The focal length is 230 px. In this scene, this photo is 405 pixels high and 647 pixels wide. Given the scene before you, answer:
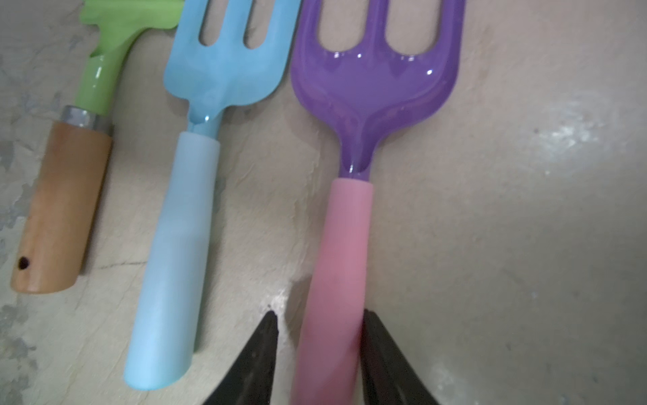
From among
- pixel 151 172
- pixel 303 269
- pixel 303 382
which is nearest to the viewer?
pixel 303 382

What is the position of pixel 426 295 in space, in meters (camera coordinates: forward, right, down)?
(0.097, 0.046, 0.037)

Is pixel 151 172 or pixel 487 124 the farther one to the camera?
pixel 151 172

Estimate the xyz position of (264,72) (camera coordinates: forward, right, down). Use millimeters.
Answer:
(112, -28, -60)

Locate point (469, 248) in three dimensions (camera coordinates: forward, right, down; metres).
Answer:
(0.095, 0.063, 0.019)

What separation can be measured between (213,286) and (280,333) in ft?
0.13

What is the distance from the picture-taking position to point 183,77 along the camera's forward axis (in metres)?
0.12

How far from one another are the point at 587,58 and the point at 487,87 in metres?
0.04

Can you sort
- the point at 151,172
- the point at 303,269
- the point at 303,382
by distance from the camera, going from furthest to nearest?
the point at 151,172
the point at 303,269
the point at 303,382

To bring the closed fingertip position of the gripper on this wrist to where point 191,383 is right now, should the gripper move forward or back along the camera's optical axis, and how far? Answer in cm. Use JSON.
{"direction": "forward", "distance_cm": 2.1}

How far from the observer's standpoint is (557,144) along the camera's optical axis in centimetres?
9.1

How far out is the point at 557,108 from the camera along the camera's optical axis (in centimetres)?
9.2

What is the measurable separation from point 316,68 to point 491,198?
0.302 ft

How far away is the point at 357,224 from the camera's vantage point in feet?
0.29

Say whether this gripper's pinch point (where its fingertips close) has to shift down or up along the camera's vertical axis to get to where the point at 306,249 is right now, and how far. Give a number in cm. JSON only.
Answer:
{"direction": "up", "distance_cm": 2.9}

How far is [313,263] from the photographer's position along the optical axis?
0.353 ft

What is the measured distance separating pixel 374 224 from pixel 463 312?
4.9 centimetres

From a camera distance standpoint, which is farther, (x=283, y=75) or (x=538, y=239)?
(x=283, y=75)

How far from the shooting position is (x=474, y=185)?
9.6 centimetres

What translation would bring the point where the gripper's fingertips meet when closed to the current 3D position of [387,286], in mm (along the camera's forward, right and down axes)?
(5, 29, -16)

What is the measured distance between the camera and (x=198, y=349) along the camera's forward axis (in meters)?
0.12

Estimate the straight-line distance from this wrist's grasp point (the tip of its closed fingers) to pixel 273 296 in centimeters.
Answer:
2.9

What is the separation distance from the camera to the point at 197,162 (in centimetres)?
10.2

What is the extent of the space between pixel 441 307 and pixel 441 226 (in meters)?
0.03

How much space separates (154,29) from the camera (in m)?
0.14

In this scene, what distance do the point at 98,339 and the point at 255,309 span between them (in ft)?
0.32

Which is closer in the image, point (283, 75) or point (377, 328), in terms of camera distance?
point (377, 328)
